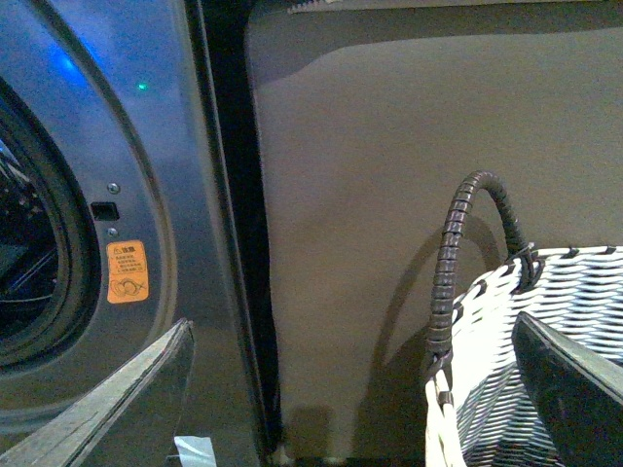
[request] how far away is the spot at x=604, y=53 from the camera in this shot
[reply] I'd say 10.1 in.
[request] Work out whether the spot at x=256, y=397 or the white woven basket at pixel x=575, y=292 is the more distant one.
[reply] The spot at x=256, y=397, I'd say.
[request] How far does the camera sit from the spot at x=156, y=226?
[reply] Approximately 12.1 in.
